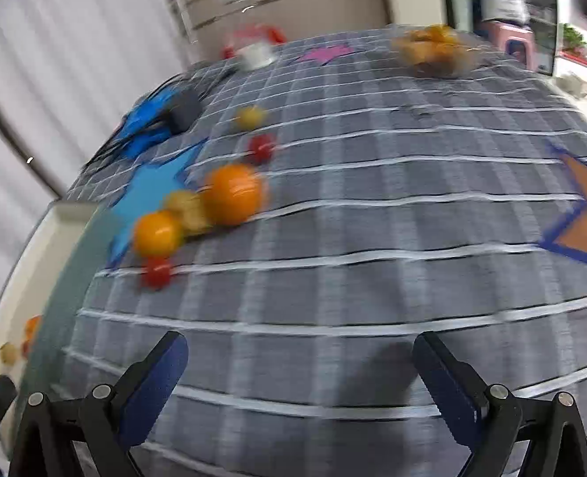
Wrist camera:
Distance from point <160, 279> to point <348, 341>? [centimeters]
about 12.1 cm
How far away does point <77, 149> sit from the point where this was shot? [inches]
about 24.6 in
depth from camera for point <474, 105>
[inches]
about 7.7 in
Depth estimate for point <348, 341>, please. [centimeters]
about 11.5 cm
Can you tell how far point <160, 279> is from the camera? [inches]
about 6.3 in
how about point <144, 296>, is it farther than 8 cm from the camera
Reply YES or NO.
YES
